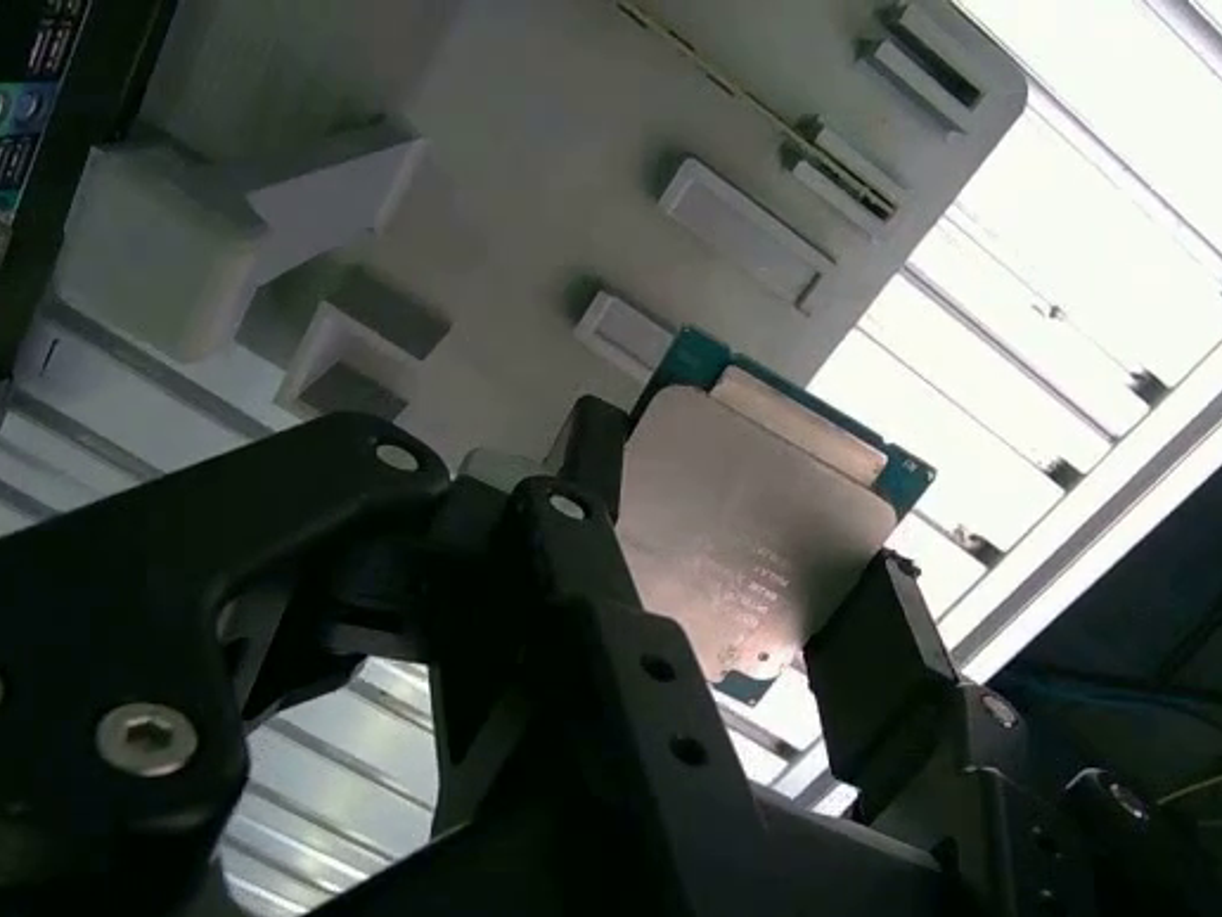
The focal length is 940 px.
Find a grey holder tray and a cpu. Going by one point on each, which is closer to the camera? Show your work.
Grey holder tray: pixel (512, 140), depth ≈ 28.1 cm
Cpu: pixel (751, 520), depth ≈ 14.1 cm
Comparison: 14.1 < 28.1
Closer to the camera: cpu
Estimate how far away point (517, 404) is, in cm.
32.0
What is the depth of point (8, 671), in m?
0.061
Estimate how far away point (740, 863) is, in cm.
6.8
